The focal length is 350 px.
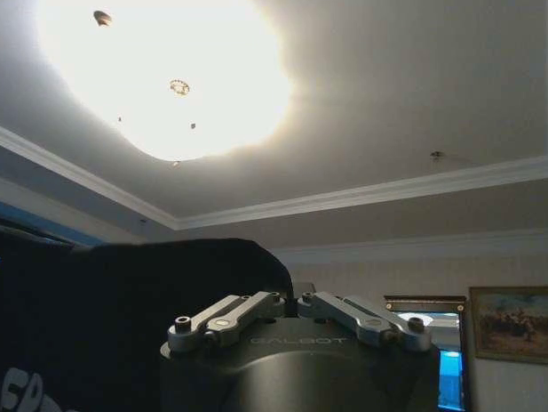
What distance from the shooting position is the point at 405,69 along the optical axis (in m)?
1.824

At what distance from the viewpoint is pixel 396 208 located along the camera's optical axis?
9.803 ft

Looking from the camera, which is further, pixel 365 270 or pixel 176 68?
pixel 365 270

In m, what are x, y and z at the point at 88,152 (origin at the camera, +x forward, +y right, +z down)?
(3.073, -1.660, -0.477)

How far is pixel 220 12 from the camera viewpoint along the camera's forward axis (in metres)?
1.659

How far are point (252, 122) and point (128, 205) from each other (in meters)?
2.076

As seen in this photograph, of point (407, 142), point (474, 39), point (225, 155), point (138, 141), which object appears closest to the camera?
point (474, 39)

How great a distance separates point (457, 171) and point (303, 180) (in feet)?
3.891

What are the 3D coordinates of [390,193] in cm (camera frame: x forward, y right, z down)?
(285.4, 95.0, -10.1)

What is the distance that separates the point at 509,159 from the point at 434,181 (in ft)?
1.630

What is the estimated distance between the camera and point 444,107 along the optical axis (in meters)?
2.029

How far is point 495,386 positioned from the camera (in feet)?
8.936

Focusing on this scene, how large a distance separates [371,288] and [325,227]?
0.797 m

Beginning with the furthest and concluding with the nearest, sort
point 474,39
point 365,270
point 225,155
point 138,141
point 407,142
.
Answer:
point 365,270 > point 225,155 > point 407,142 > point 138,141 > point 474,39

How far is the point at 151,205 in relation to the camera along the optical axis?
13.002ft

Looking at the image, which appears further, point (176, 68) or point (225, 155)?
point (225, 155)

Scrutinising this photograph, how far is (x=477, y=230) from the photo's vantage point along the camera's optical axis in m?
3.158

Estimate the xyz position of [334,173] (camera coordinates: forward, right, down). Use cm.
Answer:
(283.9, 49.0, -26.0)

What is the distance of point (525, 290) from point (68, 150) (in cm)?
410.1

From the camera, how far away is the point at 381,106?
2089 millimetres

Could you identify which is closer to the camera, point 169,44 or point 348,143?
point 169,44

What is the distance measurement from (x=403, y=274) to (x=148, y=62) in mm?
2924

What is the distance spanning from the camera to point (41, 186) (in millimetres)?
3705
